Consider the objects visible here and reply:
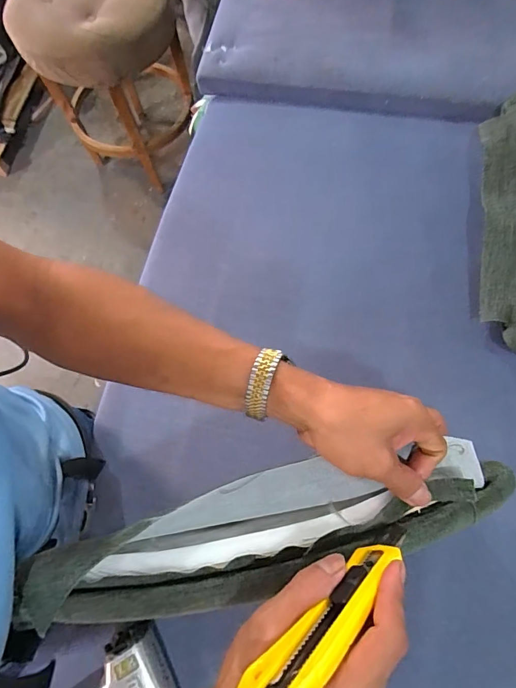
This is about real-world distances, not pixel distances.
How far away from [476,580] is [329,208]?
0.539 metres

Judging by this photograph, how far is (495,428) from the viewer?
0.512 m

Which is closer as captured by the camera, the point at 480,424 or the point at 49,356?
the point at 49,356

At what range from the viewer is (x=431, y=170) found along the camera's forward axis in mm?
601

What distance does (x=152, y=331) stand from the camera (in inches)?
11.57

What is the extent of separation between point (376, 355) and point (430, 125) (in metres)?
0.414

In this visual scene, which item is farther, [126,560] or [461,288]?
[461,288]

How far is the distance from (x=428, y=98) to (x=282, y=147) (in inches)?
10.27

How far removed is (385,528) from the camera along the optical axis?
0.318 meters

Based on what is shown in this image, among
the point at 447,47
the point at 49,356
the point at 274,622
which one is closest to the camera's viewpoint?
the point at 274,622

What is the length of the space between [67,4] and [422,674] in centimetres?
163.3

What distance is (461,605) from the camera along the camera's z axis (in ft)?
1.506

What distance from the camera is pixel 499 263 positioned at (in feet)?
1.726

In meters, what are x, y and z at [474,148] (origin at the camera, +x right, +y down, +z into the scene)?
(0.337, -0.305, 0.591)

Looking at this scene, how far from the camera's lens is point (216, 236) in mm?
652

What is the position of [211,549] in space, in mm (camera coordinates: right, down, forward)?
(-35, 156, 318)

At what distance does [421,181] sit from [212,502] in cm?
55.4

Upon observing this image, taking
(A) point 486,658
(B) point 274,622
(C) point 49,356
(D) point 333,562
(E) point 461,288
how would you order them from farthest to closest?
(E) point 461,288 → (A) point 486,658 → (C) point 49,356 → (D) point 333,562 → (B) point 274,622

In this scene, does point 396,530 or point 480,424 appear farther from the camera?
point 480,424

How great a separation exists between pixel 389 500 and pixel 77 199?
1.626 metres

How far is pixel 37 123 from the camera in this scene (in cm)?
179.5

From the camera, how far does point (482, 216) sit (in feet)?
1.803

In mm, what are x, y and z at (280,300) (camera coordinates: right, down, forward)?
(35, -68, 597)
